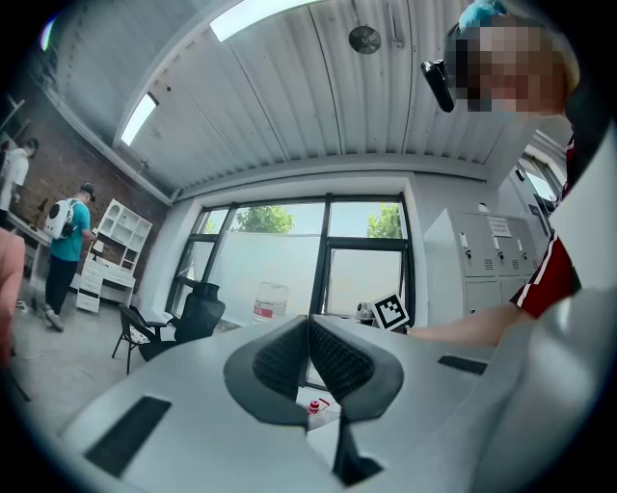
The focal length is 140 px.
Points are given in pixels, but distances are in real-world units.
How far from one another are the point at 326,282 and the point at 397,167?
1.681m

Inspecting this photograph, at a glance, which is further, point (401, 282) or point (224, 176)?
point (224, 176)

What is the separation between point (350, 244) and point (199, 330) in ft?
6.337

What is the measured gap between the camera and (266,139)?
1675mm

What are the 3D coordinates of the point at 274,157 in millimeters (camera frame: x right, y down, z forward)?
(-509, -1311, 1960)

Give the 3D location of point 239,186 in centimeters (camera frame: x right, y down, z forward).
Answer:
(-120.2, -102.6, 231.3)

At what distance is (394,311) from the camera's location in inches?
10.17

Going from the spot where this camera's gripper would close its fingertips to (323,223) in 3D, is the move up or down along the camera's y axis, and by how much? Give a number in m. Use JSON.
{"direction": "up", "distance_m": 0.323}

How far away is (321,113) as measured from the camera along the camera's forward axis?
1.293m

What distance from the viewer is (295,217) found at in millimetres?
2181

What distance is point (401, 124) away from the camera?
1.213 metres

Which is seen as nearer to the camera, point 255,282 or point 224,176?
point 255,282

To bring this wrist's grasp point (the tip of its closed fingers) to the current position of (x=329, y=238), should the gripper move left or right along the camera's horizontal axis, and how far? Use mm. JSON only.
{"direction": "right", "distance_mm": 247}

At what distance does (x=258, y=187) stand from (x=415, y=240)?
2244 mm

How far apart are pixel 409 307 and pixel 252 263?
6.718 feet

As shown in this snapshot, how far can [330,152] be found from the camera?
1.780 m

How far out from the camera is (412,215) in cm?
146.1

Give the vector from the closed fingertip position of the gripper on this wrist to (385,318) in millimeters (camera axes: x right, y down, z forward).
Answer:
(145, 93, 143)

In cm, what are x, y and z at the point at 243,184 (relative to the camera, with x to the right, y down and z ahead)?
(-111.9, -104.6, 229.0)

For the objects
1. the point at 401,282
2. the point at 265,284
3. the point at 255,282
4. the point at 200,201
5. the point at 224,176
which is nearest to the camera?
the point at 265,284

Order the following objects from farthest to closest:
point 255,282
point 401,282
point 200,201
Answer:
point 200,201
point 255,282
point 401,282

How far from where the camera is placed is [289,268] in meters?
1.875

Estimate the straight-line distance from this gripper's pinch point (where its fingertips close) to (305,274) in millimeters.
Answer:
1711

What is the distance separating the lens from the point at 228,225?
2.446m

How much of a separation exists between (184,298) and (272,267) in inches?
83.69

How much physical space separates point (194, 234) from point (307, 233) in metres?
2.534

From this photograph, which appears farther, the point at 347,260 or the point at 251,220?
the point at 251,220
